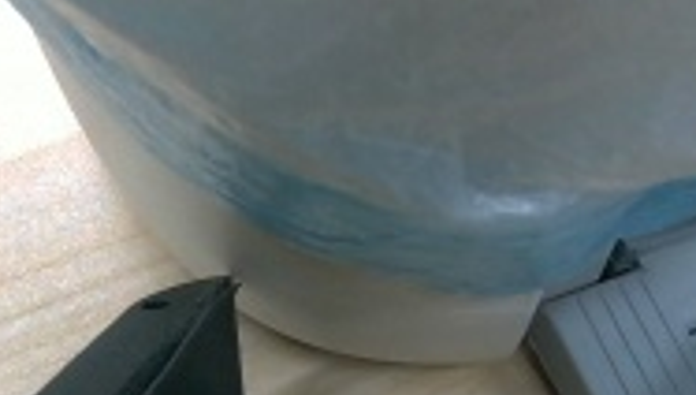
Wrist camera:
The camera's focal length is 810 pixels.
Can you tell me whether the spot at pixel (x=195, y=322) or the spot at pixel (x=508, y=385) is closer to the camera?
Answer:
The spot at pixel (x=195, y=322)
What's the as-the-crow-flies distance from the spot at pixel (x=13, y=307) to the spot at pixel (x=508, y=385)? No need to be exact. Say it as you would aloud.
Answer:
Seventy-four millimetres
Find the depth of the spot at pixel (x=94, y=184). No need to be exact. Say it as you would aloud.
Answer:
One hundred forty millimetres
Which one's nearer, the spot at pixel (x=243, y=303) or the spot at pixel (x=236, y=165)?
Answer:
The spot at pixel (x=236, y=165)
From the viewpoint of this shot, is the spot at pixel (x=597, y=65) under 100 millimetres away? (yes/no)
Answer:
Yes
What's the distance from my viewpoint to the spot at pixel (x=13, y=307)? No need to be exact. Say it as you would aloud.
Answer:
One hundred twenty-six millimetres
